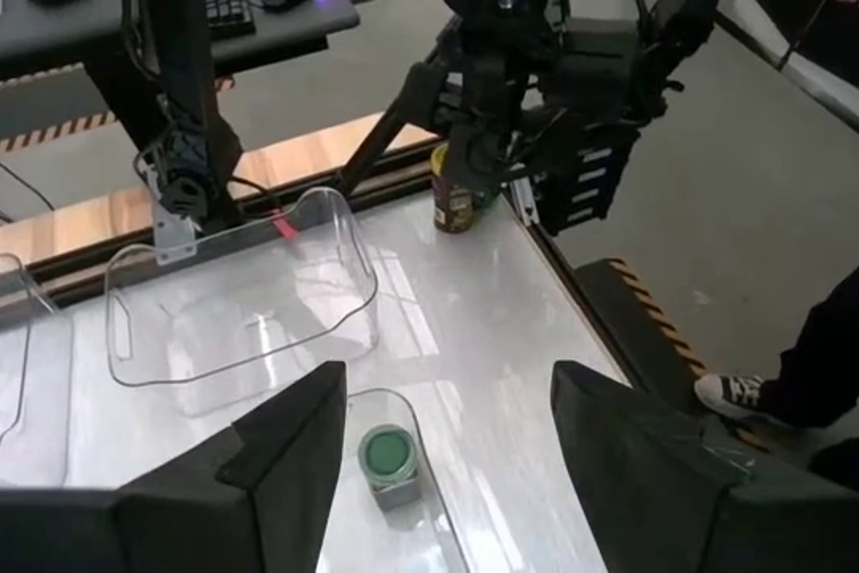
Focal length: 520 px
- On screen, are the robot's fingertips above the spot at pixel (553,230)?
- no
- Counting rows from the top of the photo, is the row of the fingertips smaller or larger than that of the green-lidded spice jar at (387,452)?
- smaller
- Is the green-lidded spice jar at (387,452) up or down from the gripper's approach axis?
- down
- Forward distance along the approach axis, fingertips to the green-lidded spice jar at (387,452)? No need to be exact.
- 23 centimeters
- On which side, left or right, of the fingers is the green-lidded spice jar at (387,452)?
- left
